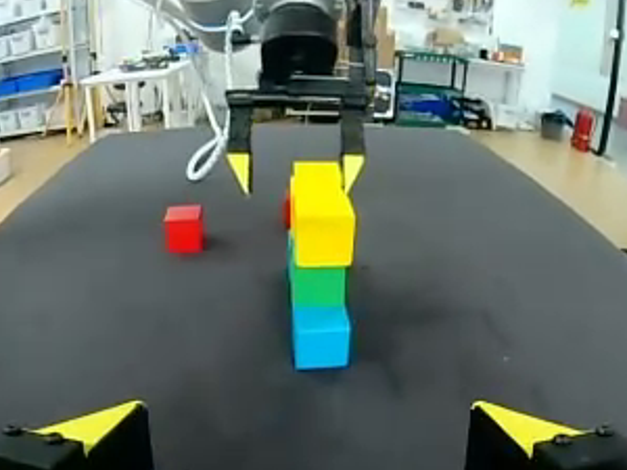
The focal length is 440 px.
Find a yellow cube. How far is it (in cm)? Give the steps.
Pixel: (322, 212)
Opposite edges: (293, 220), (354, 220)
Size in pixels = 354 - 293 = 61 px
Real size: about 3.0 cm
Distance from the camera = focal length * real size / size in pixels = 440 * 3.0 / 61 = 21.6 cm
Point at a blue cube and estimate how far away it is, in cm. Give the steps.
Pixel: (322, 333)
Opposite edges: (293, 337), (350, 337)
Size in pixels = 350 - 293 = 57 px
Real size: about 3.1 cm
Distance from the camera = focal length * real size / size in pixels = 440 * 3.1 / 57 = 23.9 cm
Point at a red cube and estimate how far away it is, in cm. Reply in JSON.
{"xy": [182, 222], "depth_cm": 35.2}
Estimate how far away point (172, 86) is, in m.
2.62
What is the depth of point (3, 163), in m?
2.65
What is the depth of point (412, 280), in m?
0.34
